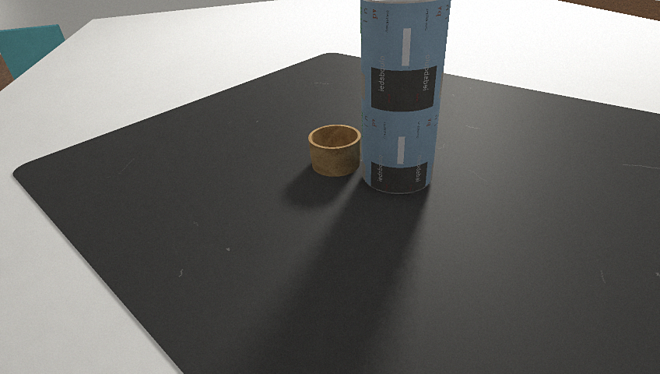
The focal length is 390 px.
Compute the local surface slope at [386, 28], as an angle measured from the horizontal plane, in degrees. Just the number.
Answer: 90
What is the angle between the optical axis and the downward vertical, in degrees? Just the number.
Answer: 56
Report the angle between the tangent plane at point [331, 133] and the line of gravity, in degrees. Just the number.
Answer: 2
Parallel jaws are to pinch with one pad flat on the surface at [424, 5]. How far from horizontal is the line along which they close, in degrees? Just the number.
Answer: 1
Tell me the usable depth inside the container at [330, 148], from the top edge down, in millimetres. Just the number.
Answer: 20
